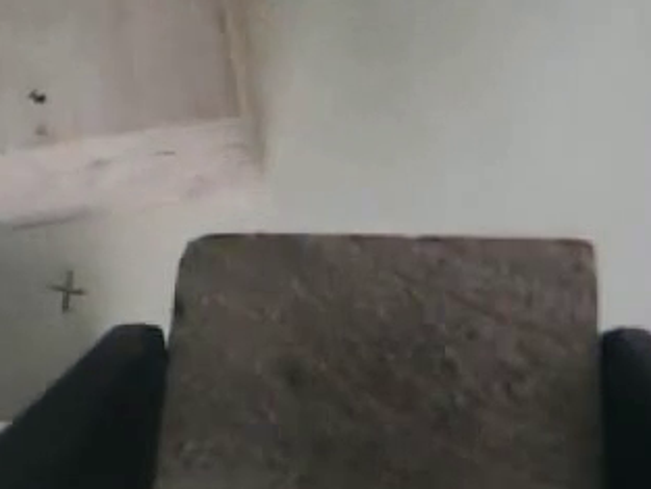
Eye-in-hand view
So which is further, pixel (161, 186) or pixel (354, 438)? pixel (161, 186)
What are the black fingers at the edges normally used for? Gripping and holding objects
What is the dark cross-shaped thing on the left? It is a small plus-shaped mark on the pale surface.
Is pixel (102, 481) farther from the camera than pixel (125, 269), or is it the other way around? pixel (125, 269)
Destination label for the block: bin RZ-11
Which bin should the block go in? The block should go in bin RZ-11.
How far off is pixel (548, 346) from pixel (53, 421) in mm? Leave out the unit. 47
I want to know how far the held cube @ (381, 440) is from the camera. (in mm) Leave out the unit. 100
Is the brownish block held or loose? Held between the gripper fingers
